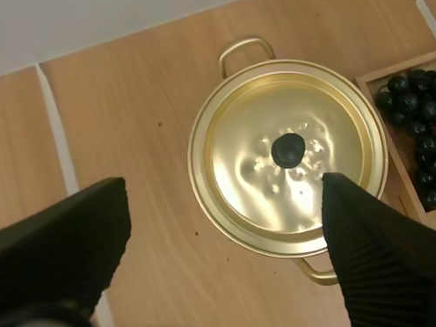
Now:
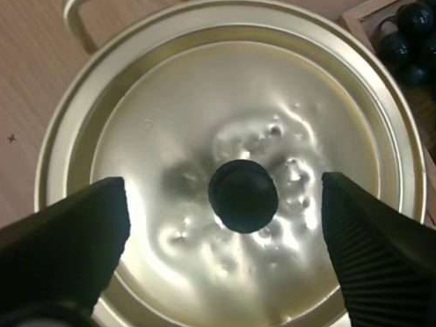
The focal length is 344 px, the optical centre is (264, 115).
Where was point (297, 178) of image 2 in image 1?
[317, 150]
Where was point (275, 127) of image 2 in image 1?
[308, 124]
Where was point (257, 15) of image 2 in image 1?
[306, 70]
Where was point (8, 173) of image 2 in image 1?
[154, 143]
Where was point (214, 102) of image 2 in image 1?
[279, 109]
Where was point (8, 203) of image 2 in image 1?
[151, 160]
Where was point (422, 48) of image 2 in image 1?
[400, 100]
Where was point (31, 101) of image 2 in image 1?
[174, 106]
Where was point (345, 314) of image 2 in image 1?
hidden
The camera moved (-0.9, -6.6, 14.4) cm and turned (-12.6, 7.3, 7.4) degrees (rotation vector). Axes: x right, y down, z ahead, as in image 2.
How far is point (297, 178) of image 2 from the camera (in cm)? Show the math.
Same point in image 1: (317, 150)
Lens distortion: small
With the camera's turn undone = (317, 150) rotated by (12.6, -7.3, -7.4) degrees = (272, 70)
Disparity in y = 70 - 178 = -108 px
Pixels from centre = 70 - 115 = -45 px
Depth = (focal length * move down - pixels from centre * move ahead) / disparity = (344 * (-6.6) - (-45) * 14.4) / (-108) = (-2270.4 - (-648)) / (-108) = -1622.4 / (-108) = 15.0 cm
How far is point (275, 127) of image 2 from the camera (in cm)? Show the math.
Same point in image 1: (308, 124)
Lens distortion: small
With the camera's turn undone = (308, 124) rotated by (12.6, -7.3, -7.4) degrees = (260, 45)
Disparity in y = 45 - 127 = -82 px
Pixels from centre = 45 - 115 = -70 px
Depth = (focal length * move down - pixels from centre * move ahead) / disparity = (344 * (-6.6) - (-70) * 14.4) / (-82) = (-2270.4 - (-1008)) / (-82) = -1262.4 / (-82) = 15.4 cm
